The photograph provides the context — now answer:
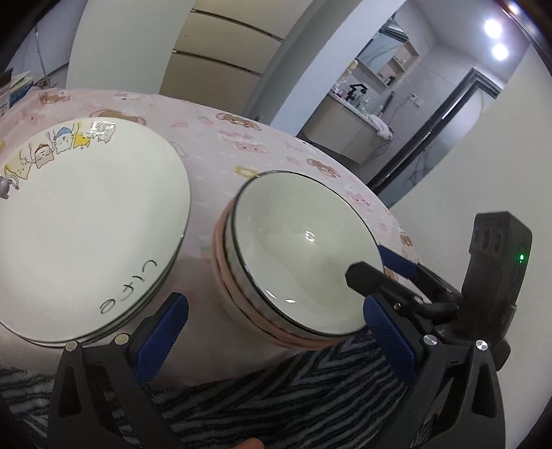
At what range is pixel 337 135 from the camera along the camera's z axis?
154.8 centimetres

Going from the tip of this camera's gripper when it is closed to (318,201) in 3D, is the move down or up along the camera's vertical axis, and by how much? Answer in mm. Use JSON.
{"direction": "up", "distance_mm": 59}

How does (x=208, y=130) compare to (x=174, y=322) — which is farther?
(x=208, y=130)

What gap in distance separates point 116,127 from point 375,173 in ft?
7.271

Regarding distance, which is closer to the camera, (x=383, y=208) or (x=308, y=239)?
(x=308, y=239)

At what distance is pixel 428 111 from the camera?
138.5cm

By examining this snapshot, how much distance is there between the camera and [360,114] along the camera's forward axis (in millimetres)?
1397

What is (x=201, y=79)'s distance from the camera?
860mm

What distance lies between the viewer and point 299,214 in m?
0.163

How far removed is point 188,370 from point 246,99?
128.7 cm

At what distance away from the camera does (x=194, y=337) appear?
0.129m

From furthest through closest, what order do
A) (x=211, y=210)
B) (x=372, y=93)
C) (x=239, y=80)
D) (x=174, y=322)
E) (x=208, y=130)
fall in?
(x=372, y=93) → (x=239, y=80) → (x=208, y=130) → (x=211, y=210) → (x=174, y=322)

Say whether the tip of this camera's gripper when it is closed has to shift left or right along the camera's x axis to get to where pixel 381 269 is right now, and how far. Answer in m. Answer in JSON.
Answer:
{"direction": "right", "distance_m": 0.081}

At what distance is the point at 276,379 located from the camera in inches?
4.86

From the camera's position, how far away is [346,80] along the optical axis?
1480 mm

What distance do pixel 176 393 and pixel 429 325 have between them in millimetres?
143

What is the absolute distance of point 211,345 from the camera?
0.132m

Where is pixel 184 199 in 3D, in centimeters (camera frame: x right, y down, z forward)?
(-6.4, -2.3, 13.8)

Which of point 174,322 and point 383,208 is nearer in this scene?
point 174,322

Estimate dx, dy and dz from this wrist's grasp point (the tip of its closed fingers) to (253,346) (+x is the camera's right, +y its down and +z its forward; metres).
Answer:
(-0.017, 0.053, 0.017)

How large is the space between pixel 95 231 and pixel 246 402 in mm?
169

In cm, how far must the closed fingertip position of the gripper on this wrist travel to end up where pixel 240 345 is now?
5.9

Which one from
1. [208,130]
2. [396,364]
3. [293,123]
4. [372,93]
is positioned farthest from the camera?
[372,93]

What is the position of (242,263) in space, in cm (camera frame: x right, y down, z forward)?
(-1.5, 1.4, 9.5)

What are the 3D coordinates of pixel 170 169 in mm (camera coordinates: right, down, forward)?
(-85, -51, 151)

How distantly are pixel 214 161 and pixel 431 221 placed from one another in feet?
1.977

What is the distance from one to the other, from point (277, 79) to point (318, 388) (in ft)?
5.631
